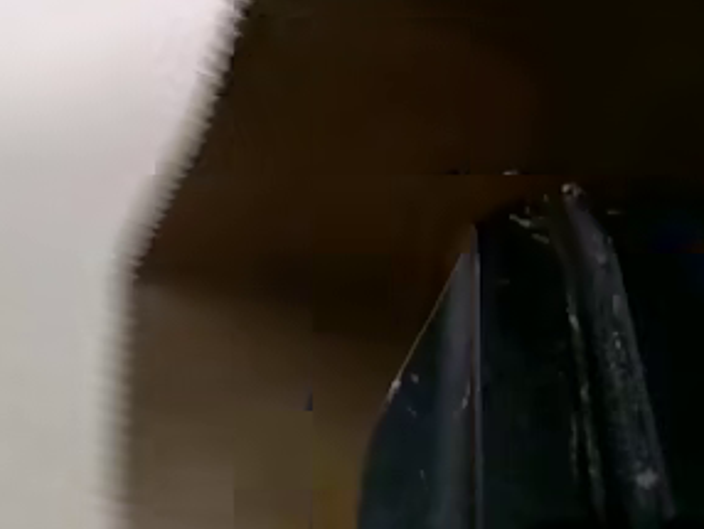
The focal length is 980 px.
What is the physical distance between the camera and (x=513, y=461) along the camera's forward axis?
0.062 metres

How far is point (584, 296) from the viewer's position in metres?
0.075

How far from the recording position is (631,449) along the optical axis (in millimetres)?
62

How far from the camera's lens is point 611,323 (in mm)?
70

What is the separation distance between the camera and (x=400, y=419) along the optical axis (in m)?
0.074

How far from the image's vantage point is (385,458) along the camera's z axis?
0.072 m

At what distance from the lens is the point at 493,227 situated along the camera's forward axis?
0.287 feet

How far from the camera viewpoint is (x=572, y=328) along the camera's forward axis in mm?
71

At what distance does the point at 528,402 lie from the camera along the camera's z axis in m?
0.066
